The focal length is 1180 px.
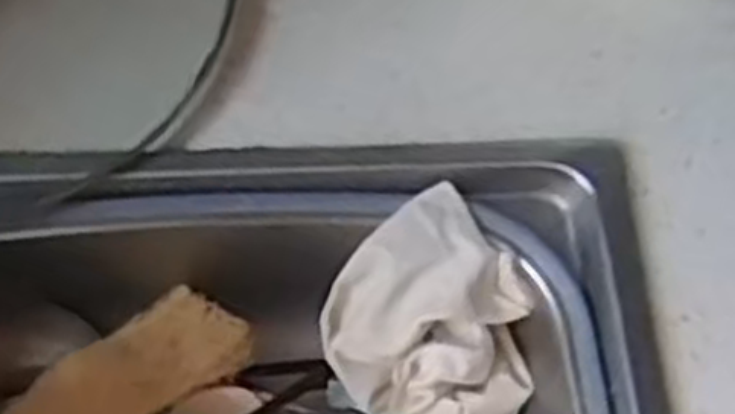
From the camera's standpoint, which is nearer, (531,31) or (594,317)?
(594,317)

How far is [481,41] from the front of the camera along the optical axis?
62.5cm

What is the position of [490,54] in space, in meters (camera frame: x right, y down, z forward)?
(0.061, -0.077, 0.623)

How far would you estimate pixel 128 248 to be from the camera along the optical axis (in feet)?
1.86

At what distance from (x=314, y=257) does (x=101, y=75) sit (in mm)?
147

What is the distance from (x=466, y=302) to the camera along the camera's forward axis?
564mm

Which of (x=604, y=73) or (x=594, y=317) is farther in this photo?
(x=604, y=73)

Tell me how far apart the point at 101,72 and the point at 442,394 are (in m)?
0.24

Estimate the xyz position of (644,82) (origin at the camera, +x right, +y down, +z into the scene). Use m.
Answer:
(0.139, -0.062, 0.632)

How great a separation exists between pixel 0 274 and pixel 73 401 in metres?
0.07

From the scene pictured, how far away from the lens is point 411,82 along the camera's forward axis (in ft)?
1.99

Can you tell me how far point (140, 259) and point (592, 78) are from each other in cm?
24.6

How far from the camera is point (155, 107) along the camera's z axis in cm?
60.6

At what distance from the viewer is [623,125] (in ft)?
2.02

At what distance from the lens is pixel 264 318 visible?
0.62 meters

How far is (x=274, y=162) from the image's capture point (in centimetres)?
57.1

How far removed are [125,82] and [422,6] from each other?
0.518 ft

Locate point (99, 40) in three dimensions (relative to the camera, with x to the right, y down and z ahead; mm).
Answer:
(-138, -87, 606)

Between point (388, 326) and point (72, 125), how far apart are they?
7.79 inches

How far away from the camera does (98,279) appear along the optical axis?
0.59 meters

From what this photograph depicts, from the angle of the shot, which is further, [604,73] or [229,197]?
[604,73]
